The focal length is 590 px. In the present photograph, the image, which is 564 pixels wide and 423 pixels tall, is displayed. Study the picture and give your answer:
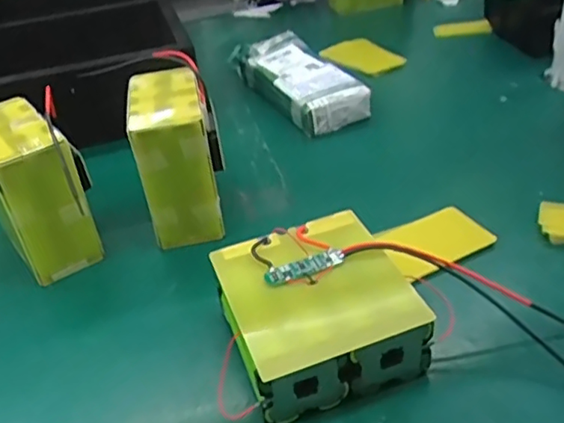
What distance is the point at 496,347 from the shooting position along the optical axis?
18.68 inches

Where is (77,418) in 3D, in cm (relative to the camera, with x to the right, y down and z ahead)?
(-16.2, 16.5, 46.8)

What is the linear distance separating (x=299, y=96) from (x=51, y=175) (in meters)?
0.362

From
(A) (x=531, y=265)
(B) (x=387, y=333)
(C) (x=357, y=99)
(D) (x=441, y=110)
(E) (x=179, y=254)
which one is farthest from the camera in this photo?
(D) (x=441, y=110)

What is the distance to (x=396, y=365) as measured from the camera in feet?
1.470

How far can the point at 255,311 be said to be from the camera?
0.444 metres

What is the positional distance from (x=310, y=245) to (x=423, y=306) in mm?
106

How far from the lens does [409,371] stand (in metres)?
0.457

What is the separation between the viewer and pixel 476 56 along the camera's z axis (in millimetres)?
950

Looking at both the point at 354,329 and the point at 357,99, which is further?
the point at 357,99

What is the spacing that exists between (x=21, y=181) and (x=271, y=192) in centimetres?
27.6

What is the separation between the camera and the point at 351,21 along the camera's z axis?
1150 mm

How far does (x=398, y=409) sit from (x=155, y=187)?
1.019 feet

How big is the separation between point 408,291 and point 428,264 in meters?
0.043

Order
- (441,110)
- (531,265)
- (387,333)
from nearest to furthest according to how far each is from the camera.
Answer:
1. (387,333)
2. (531,265)
3. (441,110)

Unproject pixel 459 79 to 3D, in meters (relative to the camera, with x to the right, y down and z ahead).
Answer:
(0.270, -0.201, 0.896)

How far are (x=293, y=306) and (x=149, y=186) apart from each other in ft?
0.716

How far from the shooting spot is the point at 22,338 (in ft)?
1.838

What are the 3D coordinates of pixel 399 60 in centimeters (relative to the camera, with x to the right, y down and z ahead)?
(18.6, -24.0, 93.7)

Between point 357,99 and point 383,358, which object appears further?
point 357,99

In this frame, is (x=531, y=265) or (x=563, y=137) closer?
(x=531, y=265)

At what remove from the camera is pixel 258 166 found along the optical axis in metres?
0.739

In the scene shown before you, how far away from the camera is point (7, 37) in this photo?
91.5cm
